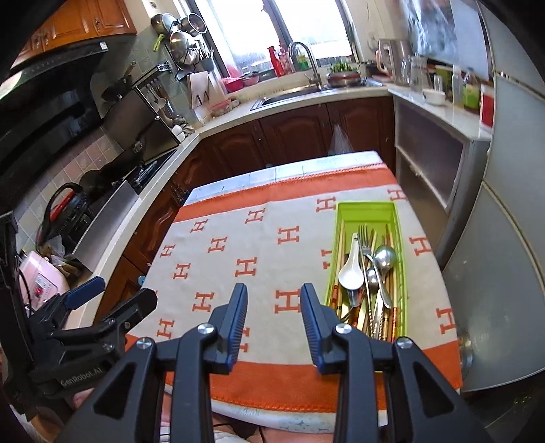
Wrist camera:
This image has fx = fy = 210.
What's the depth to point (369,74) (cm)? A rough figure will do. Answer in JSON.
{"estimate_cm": 99}
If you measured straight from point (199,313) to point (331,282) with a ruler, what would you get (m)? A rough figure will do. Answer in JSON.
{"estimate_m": 0.26}
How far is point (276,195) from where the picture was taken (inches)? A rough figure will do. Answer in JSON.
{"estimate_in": 21}
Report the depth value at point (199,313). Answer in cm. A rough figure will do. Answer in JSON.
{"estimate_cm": 37}
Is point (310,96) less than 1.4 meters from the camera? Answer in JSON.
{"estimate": true}
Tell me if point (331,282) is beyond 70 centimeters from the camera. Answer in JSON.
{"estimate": false}
